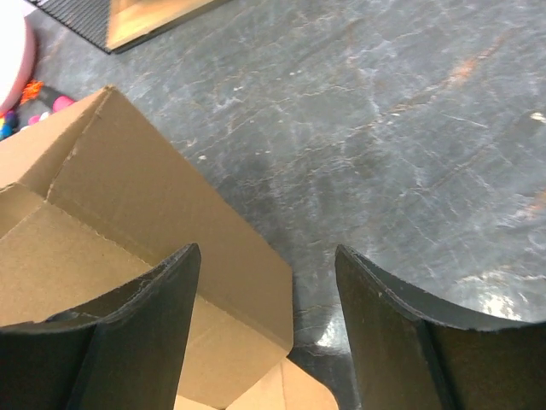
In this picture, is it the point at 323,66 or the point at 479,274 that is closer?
the point at 479,274

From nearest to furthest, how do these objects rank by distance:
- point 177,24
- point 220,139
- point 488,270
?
point 488,270
point 220,139
point 177,24

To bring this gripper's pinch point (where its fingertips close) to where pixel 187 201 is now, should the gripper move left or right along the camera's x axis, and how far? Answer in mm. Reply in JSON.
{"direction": "left", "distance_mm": 42}

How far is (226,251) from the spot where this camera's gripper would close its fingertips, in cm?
4.9

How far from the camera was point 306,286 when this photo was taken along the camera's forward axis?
0.26 metres

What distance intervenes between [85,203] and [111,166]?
22 mm

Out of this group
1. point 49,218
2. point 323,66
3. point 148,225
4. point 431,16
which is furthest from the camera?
point 323,66

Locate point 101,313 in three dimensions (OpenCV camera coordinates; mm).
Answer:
(-39, 25, 77)

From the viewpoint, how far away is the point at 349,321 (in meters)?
0.13

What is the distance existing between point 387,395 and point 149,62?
42.0 cm

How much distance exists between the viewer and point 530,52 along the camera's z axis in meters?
0.21

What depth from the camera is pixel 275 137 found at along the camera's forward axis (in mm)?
294

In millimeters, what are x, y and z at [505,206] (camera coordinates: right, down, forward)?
(145, 0, 205)

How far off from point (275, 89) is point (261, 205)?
0.11 m

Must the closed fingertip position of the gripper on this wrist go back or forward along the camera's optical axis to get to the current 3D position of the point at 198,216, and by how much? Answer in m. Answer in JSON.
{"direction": "forward", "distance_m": 0.029}

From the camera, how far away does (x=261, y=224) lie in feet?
0.94

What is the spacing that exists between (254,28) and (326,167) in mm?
168

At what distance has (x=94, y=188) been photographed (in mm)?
121

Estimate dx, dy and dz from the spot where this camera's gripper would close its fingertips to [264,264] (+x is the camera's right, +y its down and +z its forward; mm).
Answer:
(-3, 20, 82)

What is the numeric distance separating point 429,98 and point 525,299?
0.14 m

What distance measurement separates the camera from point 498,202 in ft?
0.68

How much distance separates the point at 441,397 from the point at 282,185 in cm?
22.7

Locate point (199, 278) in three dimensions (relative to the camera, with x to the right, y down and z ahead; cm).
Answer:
(-3.5, 3.5, 16.0)

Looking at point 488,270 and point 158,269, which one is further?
point 488,270

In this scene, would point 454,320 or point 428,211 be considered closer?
point 454,320

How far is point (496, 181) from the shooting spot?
20.9 cm

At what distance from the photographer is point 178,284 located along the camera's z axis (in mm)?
117
